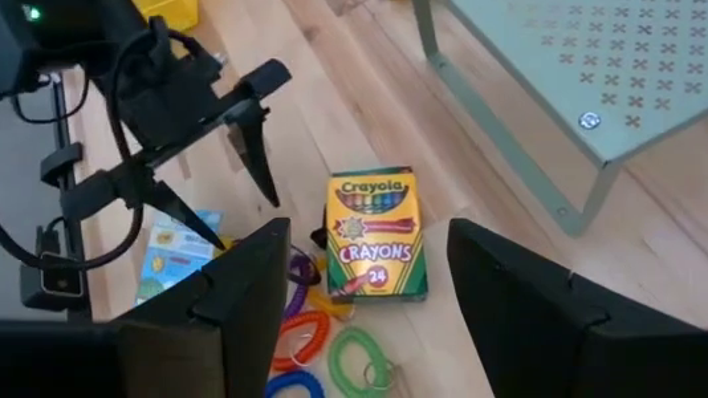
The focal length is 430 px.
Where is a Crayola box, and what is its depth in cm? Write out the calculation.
Pixel: (377, 263)
Edges: (373, 171), (378, 298)
Apparent size = sqrt((378 - 373)**2 + (298 - 171)**2) = 127 px
True size ~ 10.1 cm
Depth = focal length * true size / apparent size = 430 * 10.1 / 127 = 34.2 cm
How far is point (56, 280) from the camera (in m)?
0.404
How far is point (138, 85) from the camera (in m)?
0.265
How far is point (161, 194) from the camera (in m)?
0.297
